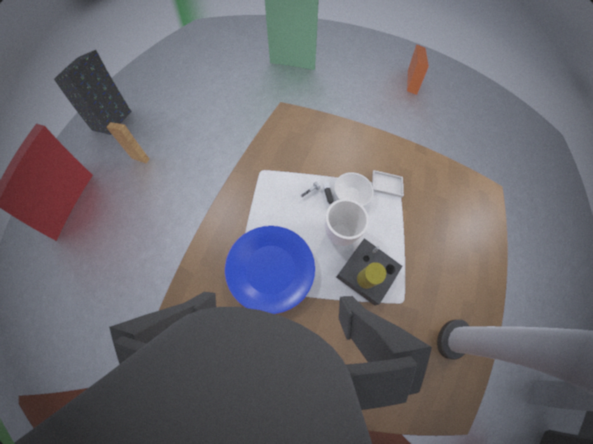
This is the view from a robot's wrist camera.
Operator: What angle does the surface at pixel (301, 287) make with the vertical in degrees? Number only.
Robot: 63
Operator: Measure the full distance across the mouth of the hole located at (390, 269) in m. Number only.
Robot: 0.02
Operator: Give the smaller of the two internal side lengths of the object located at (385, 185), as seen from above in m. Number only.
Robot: 0.05
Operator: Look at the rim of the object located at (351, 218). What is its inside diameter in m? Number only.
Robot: 0.07
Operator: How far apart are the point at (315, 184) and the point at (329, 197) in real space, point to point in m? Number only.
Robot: 0.04
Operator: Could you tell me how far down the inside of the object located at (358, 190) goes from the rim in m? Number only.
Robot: 0.02
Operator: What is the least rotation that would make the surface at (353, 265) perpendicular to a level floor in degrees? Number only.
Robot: 90
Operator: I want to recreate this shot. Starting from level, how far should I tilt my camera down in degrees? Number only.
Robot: 66
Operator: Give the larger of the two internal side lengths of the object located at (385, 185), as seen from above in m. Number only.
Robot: 0.07
